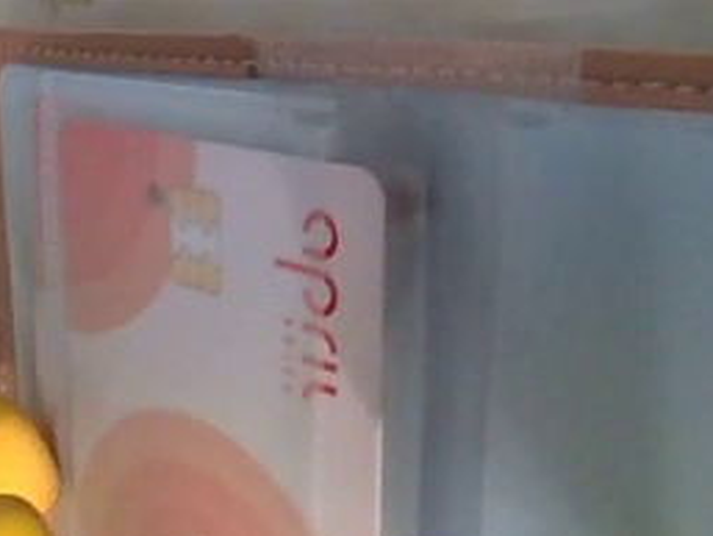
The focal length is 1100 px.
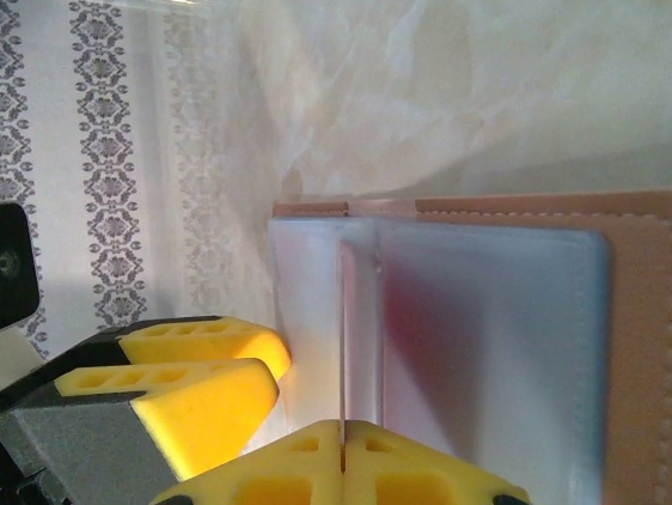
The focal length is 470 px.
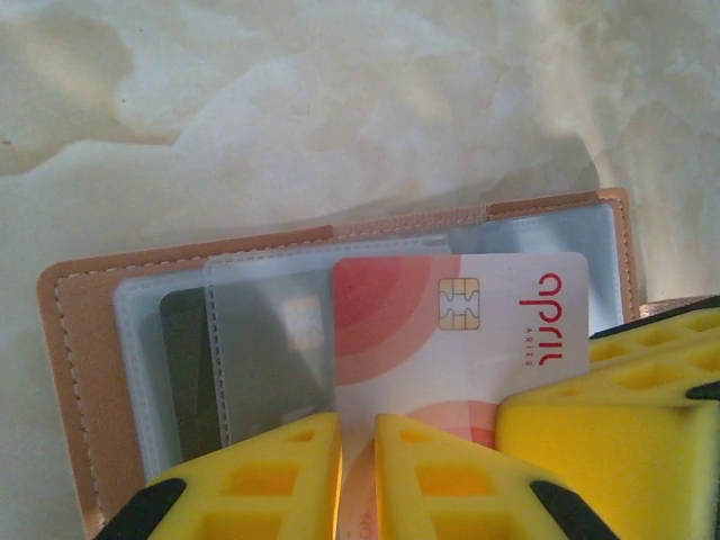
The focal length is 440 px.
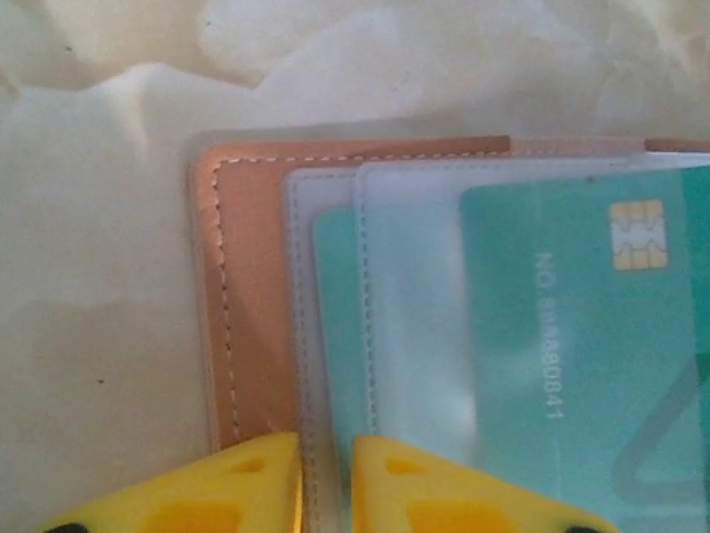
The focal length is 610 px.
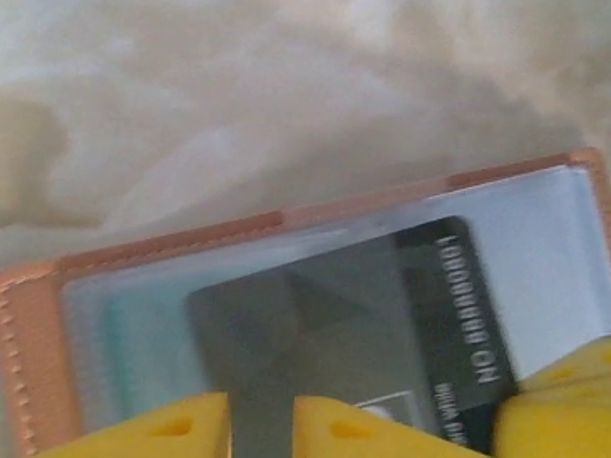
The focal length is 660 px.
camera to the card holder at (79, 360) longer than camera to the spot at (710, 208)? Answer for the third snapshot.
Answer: No
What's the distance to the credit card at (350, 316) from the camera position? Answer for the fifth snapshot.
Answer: 12.1 centimeters
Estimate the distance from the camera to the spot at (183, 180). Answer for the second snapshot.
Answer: 47.4 centimeters
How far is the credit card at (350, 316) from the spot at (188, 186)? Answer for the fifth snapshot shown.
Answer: 4.1 centimeters
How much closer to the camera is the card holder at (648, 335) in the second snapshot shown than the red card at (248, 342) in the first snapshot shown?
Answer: 6.3 centimeters
